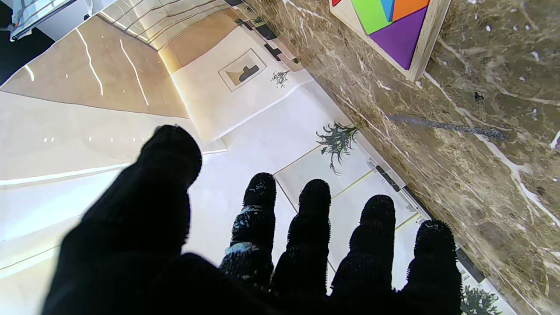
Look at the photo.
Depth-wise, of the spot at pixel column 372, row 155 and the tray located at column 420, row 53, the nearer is the tray located at column 420, row 53.
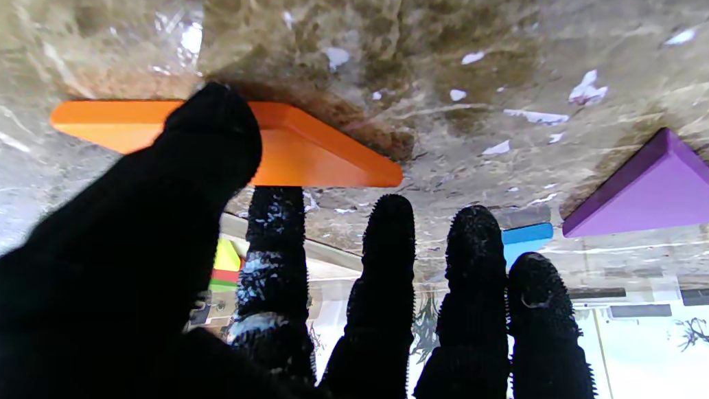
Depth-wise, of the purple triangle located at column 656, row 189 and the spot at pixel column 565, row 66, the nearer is the spot at pixel column 565, row 66.
